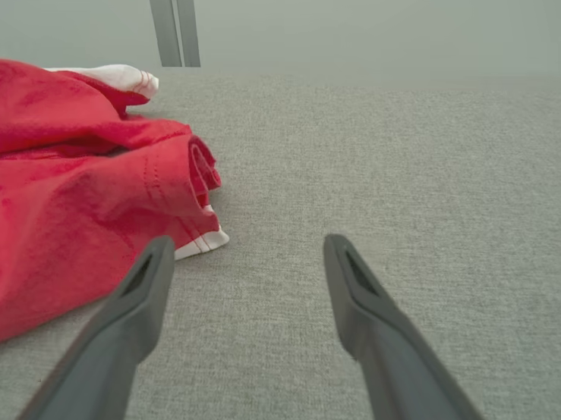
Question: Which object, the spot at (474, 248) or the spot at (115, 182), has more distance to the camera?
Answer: the spot at (474, 248)

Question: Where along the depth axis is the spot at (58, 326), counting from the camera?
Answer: roughly 16.3cm

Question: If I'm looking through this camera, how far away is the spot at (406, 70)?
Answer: roughly 71.7cm

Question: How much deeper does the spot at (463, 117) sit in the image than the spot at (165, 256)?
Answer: roughly 22.3cm

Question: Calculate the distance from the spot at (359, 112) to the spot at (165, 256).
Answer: roughly 25.8cm

